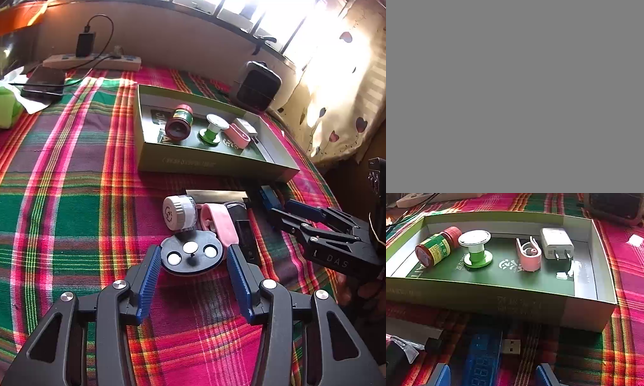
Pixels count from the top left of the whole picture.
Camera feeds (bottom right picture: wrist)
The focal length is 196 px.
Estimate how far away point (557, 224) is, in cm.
21.8
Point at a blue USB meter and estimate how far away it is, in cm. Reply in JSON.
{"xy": [482, 369], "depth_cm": 12.2}
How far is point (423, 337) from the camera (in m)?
0.149
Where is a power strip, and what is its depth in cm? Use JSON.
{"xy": [445, 194], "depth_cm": 40.7}
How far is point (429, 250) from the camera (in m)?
0.201
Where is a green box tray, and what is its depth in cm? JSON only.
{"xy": [523, 303], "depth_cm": 14.1}
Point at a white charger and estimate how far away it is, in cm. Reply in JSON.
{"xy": [557, 243], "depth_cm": 19.0}
